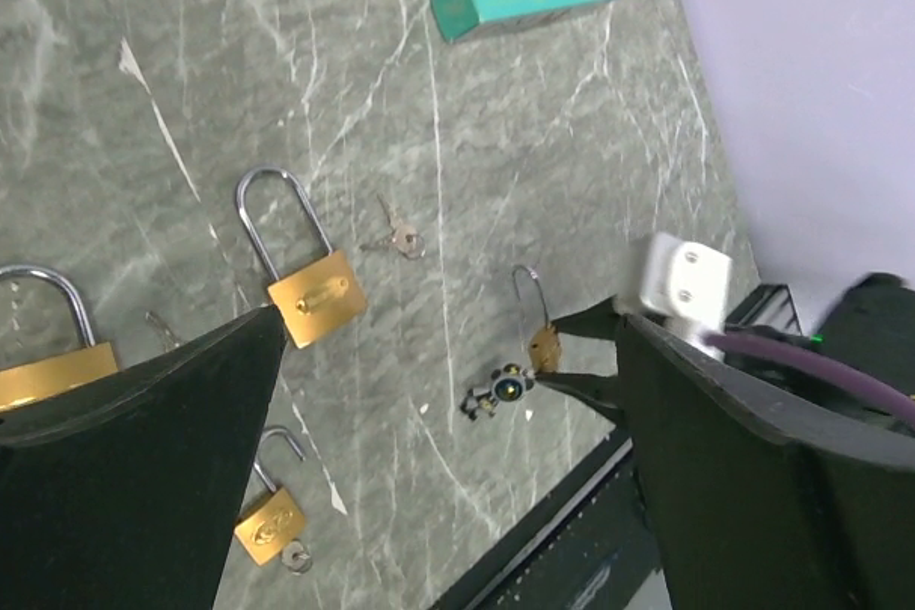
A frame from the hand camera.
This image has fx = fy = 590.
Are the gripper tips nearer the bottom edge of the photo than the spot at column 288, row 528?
No.
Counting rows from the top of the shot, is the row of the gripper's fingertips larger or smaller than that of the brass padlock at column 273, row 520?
Smaller.
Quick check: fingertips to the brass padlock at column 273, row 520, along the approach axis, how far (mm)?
About 19 mm.
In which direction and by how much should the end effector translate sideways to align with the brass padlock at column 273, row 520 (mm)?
115 mm left.
